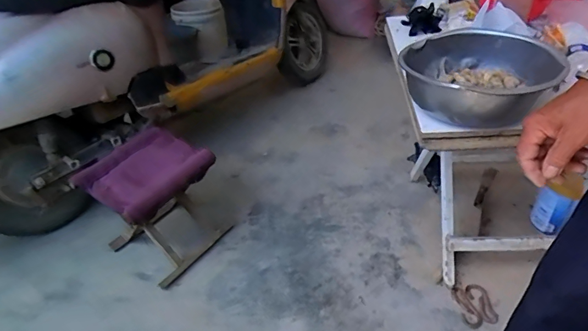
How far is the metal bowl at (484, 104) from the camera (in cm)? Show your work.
Endpoints: (398, 62), (570, 63)
Physical size ≈ 29.5 cm
Apparent size = √((570 − 398)² + (63 − 62)²) = 172 px
Focal length ≈ 400 px
Distance from the camera = focal length × physical size ÷ apparent size = 400 × 29.5 ÷ 172 = 68.6 cm
